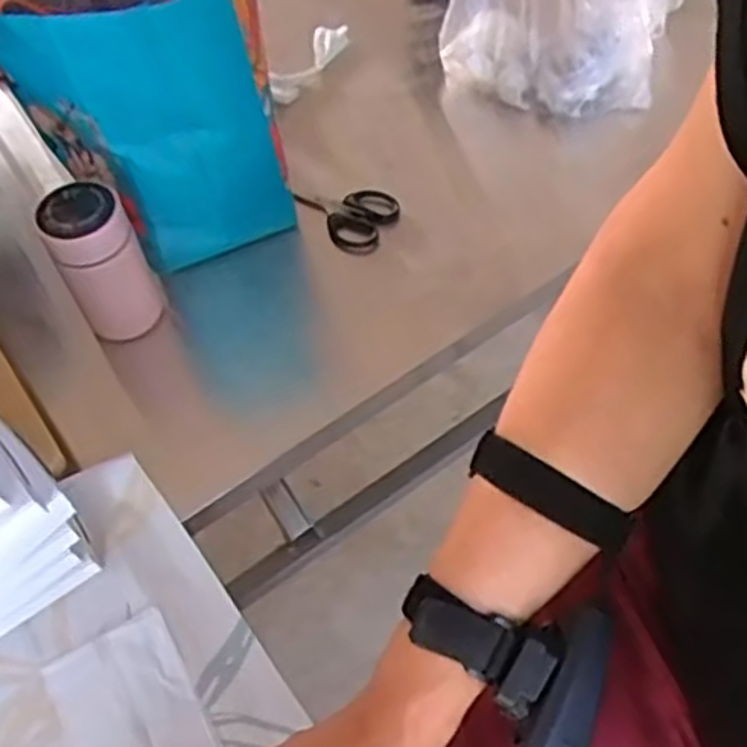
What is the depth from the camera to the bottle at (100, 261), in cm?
70.2
